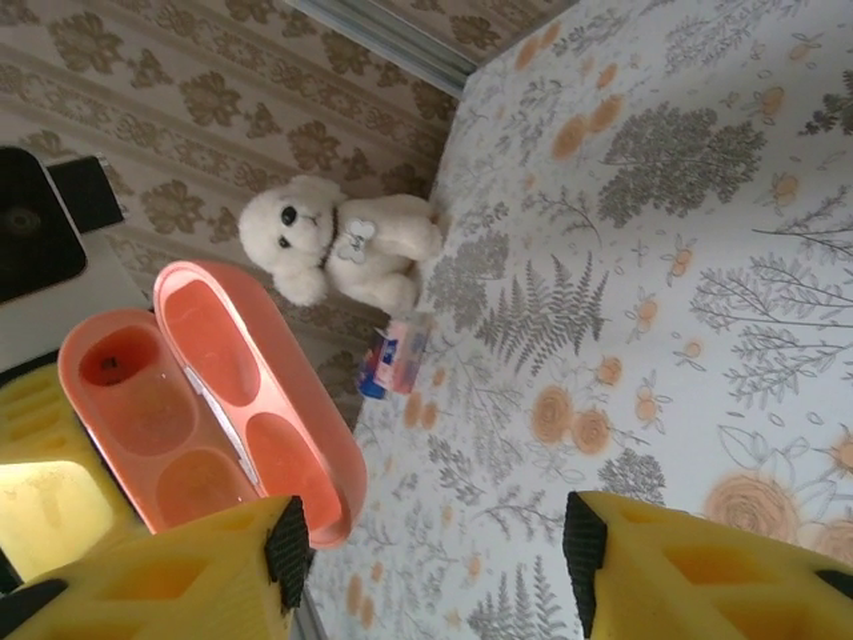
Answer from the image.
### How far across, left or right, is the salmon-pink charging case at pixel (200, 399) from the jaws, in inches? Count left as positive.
1.9

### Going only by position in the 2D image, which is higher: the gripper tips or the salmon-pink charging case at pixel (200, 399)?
the salmon-pink charging case at pixel (200, 399)

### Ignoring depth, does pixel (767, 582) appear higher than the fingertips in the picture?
no

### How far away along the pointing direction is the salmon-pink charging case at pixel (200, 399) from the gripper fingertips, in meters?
0.021

